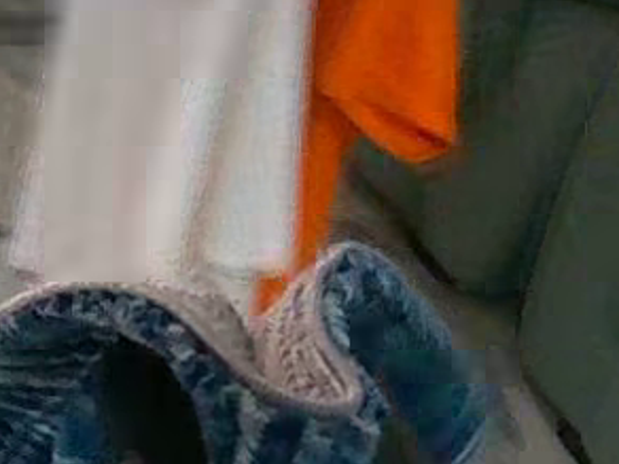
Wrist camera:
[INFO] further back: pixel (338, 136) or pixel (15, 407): pixel (338, 136)
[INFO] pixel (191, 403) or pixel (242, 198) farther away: pixel (242, 198)
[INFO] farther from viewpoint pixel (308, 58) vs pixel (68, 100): pixel (68, 100)
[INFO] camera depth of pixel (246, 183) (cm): 73.0
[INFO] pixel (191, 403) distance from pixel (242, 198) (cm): 67.1
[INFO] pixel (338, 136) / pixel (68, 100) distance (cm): 27.9
